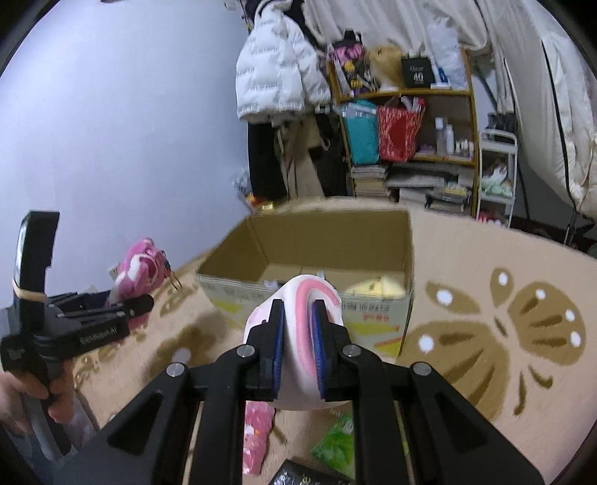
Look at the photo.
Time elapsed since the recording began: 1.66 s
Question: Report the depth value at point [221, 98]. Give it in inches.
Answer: 44.3

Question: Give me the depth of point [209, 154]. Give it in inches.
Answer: 46.8

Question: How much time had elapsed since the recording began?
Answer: 1.66 seconds

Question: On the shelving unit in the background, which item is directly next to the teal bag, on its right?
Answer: A red bag

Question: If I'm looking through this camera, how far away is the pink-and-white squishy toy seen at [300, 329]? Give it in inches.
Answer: 4.2

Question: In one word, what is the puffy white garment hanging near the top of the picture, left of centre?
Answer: Jacket

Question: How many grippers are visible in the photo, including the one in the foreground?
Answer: There are two grippers visible.

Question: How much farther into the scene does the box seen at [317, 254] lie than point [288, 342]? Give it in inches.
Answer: 10.2

